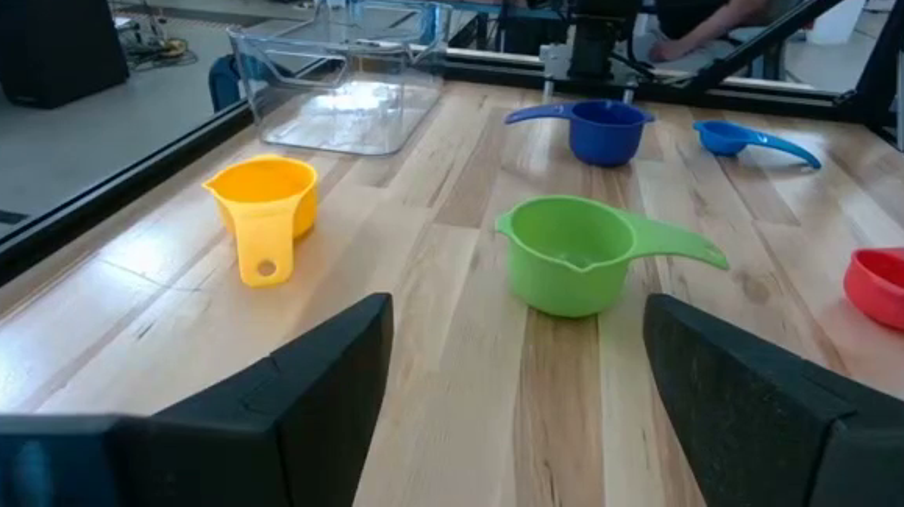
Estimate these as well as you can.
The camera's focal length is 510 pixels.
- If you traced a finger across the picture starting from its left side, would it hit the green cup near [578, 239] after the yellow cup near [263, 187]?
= yes
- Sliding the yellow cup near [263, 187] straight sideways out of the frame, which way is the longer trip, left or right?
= right
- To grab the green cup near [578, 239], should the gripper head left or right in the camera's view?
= right
